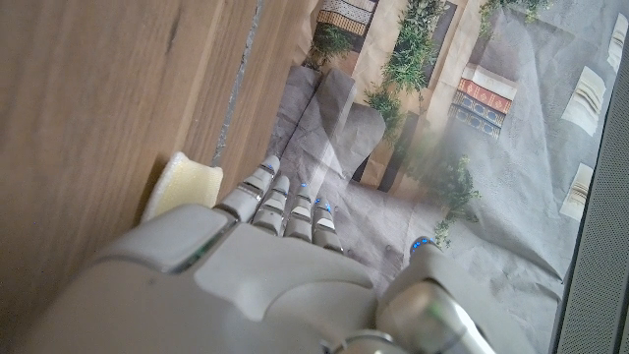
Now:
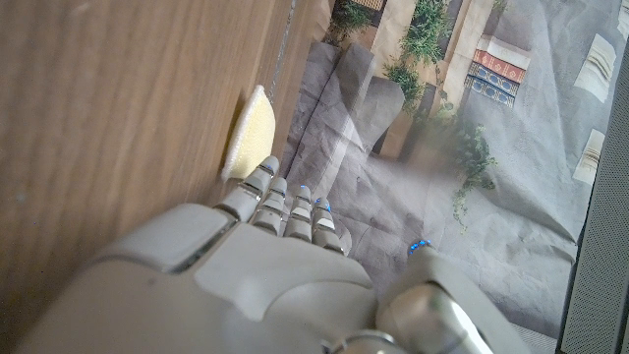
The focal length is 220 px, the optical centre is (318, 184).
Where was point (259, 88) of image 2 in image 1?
[178, 154]
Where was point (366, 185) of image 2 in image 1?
[344, 214]
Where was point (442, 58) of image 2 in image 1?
[426, 86]
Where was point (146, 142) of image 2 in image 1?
out of view
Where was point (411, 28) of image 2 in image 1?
[394, 54]
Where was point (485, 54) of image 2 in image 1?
[470, 83]
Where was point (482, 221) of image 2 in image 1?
[465, 255]
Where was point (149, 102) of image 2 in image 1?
out of view
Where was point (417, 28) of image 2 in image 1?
[400, 54]
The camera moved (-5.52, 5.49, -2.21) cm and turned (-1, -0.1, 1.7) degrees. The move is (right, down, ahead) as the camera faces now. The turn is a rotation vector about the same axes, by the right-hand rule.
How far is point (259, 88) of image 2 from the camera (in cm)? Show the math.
Match in image 1: (178, 154)
Lens distortion: small, but non-square pixels can throw off triangulation
Estimated depth ≈ 18.6 cm
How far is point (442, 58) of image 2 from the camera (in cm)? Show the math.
Match in image 1: (426, 86)
Lens distortion: small, but non-square pixels can throw off triangulation
Estimated depth ≈ 55.6 cm
